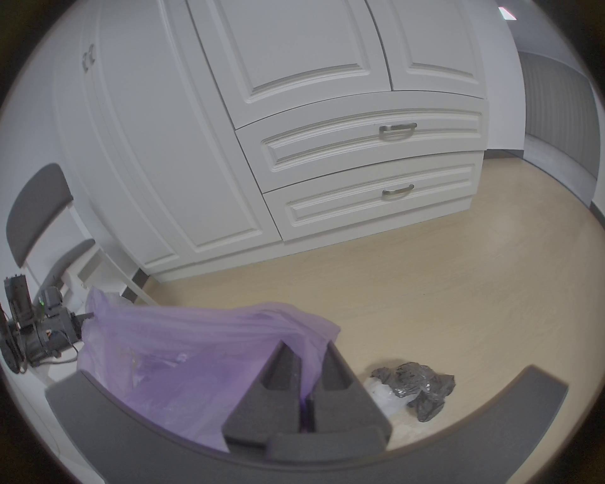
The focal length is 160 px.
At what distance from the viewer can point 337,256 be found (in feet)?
1.799

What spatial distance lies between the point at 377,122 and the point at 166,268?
3.216ft

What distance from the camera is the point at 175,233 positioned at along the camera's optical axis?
0.514 meters

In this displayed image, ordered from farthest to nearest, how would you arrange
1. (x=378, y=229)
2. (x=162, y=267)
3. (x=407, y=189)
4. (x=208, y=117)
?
(x=162, y=267) > (x=378, y=229) > (x=407, y=189) > (x=208, y=117)

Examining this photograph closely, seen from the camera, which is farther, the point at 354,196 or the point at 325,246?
the point at 325,246

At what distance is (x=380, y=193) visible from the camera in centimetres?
46.0

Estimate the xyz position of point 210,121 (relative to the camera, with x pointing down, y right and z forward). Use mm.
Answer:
(-296, -227, 311)

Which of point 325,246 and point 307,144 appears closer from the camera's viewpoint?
point 307,144

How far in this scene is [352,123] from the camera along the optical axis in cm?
33.3

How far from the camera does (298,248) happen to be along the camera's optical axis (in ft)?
1.965

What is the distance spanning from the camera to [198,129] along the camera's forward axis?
12.50 inches

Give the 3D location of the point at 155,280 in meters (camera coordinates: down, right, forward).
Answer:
(0.226, -0.878, 0.754)

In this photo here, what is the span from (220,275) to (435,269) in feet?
2.572

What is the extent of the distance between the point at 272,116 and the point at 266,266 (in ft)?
1.595

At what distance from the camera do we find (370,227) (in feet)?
1.815

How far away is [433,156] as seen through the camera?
0.376 meters

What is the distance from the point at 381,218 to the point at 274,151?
40.4 cm

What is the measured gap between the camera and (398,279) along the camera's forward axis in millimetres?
415

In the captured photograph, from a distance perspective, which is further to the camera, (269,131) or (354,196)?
(354,196)

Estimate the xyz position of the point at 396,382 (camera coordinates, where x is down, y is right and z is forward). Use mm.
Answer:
(227, 153, 191)

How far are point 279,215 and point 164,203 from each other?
0.396 m

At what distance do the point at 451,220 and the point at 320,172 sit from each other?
55.3cm

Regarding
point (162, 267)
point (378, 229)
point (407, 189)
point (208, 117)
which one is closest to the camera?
point (208, 117)
